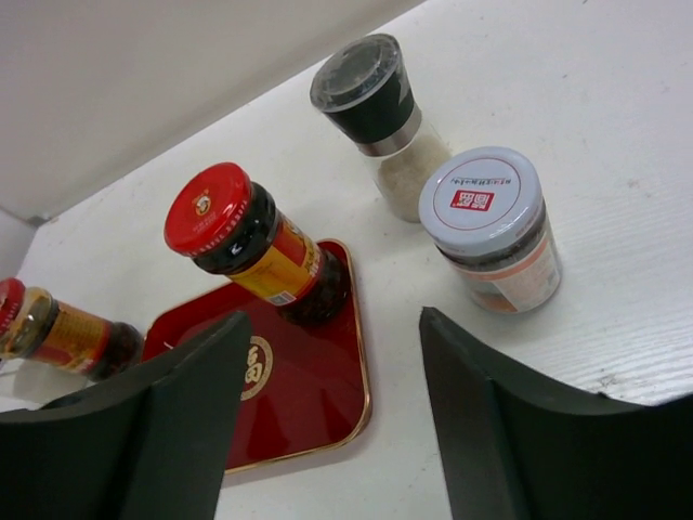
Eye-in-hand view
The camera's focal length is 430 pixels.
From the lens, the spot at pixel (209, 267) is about 26.2 cm away.
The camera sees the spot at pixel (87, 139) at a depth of 68.2 cm.
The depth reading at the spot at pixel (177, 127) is 67.5 cm.
